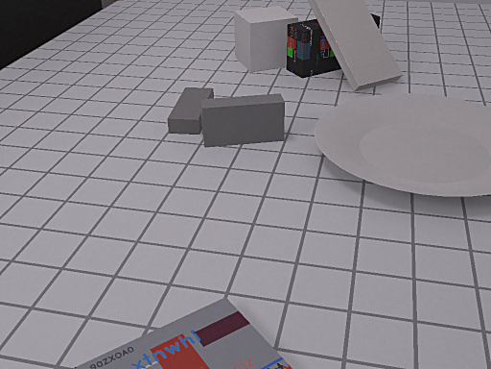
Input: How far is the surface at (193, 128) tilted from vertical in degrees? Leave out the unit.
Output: 0
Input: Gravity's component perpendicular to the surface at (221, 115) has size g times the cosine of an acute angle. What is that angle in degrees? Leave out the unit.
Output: 90
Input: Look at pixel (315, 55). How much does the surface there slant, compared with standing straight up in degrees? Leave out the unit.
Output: 0
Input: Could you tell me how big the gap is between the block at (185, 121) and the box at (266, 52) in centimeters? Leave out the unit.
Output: 12.0
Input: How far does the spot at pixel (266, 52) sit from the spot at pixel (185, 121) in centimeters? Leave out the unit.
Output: 23.4
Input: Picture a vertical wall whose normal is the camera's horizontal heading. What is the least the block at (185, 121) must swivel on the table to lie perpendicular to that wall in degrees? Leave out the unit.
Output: 8
